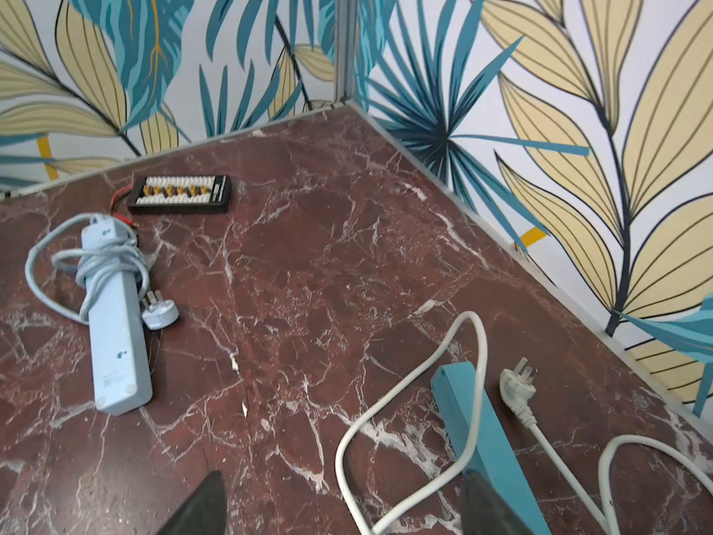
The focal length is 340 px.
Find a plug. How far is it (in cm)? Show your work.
Position in the image: (161, 313)
Opposite edges: (147, 291), (166, 326)
Apparent size = sqrt((166 - 147)^2 + (326 - 291)^2) = 40 px
Physical size ≈ 4.7 cm
Depth = focal length * physical size / apparent size = 340 * 4.7 / 40 = 40.0 cm
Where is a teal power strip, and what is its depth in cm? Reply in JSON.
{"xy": [495, 460], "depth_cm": 29.0}
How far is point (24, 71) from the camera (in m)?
0.508
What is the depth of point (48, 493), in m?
0.309
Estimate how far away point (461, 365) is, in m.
0.342
